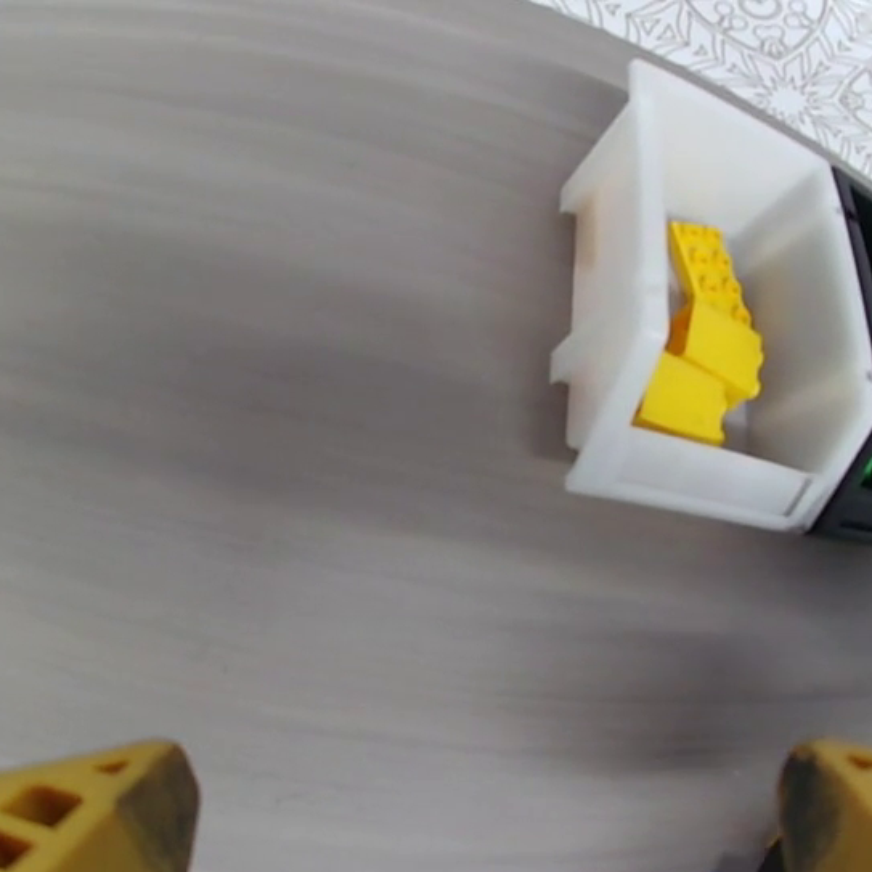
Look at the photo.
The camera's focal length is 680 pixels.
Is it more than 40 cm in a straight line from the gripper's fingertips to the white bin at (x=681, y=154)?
no
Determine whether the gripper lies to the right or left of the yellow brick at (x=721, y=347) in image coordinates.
left
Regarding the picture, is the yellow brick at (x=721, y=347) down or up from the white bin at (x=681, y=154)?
down
